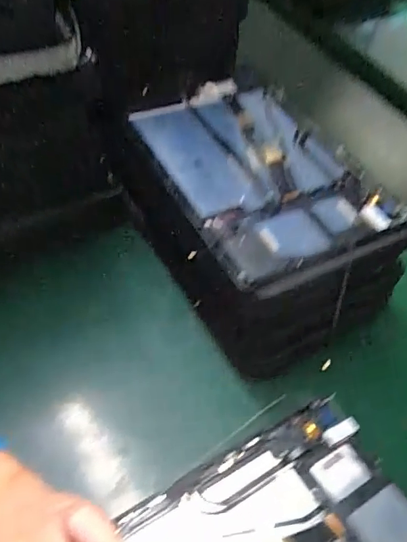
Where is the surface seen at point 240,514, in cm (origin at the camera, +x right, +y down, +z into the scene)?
(2.2, 14.9, 27.3)

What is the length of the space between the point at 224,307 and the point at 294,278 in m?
0.13

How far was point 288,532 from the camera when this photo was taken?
26.8cm

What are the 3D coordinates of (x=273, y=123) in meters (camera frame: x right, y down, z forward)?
(0.061, -0.122, 0.418)

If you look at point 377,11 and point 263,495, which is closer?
point 263,495

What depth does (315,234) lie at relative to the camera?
340 millimetres

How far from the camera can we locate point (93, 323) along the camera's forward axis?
1.623 ft

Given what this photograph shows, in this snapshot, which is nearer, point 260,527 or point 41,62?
point 260,527

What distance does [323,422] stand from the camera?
1.043ft

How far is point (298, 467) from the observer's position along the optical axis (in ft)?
0.97

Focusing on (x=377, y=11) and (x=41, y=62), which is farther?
(x=377, y=11)

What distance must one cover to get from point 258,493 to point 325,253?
0.539 ft

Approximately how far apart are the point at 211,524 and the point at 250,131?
307mm

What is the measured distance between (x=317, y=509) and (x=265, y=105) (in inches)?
13.06

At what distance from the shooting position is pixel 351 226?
0.35 metres

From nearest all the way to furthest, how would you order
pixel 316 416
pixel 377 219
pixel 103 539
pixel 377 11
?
pixel 103 539, pixel 316 416, pixel 377 219, pixel 377 11

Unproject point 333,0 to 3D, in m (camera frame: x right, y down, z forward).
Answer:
(0.241, -0.486, 0.929)

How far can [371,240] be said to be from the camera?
34.2 centimetres

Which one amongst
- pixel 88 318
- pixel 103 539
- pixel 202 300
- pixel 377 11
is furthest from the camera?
pixel 377 11

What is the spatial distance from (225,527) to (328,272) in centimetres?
17.8

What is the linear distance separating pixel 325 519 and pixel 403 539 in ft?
0.17

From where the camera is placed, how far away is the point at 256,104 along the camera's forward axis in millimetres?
439

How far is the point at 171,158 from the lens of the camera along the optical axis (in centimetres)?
38.3
